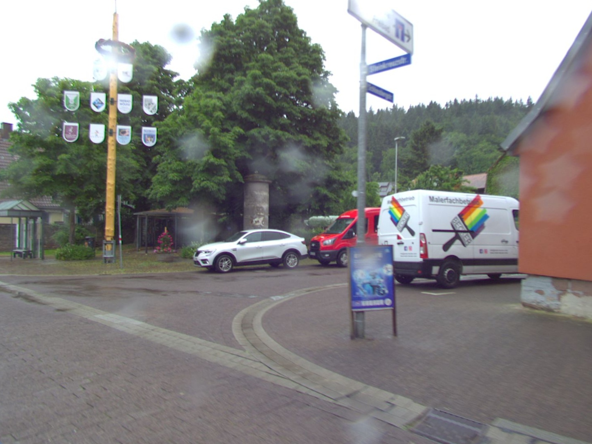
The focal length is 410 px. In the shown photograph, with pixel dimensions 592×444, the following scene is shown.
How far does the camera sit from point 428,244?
32.8 feet

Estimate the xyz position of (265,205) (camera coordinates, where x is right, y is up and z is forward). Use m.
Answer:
(-1.64, 0.84, 21.90)

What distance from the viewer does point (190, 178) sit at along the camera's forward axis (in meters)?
20.4

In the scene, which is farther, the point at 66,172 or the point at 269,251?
the point at 66,172

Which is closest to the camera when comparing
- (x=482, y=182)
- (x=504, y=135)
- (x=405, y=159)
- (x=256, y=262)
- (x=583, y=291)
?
(x=583, y=291)

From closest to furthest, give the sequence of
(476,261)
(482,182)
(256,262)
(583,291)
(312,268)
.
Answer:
1. (583,291)
2. (476,261)
3. (256,262)
4. (312,268)
5. (482,182)

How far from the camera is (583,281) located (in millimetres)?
6329

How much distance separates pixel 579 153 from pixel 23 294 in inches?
471

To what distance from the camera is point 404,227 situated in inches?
420

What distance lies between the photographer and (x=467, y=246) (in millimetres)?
10461

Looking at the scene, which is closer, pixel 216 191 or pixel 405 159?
pixel 216 191

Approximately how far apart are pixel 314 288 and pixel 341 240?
5.79m

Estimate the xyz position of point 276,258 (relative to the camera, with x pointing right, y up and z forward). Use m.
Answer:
(-0.74, -1.37, 15.64)

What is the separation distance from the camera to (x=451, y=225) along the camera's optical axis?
1039 cm

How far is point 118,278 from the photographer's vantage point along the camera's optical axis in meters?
13.8

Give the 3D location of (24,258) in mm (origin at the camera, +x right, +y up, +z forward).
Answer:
(-14813, -1953, 22376)

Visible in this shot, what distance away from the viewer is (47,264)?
18.5 meters

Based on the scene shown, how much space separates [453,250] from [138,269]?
1214cm

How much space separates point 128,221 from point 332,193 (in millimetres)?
18829

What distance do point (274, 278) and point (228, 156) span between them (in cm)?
995

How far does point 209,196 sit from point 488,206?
44.1 ft

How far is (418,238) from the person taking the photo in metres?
10.2

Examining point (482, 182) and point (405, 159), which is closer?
point (482, 182)
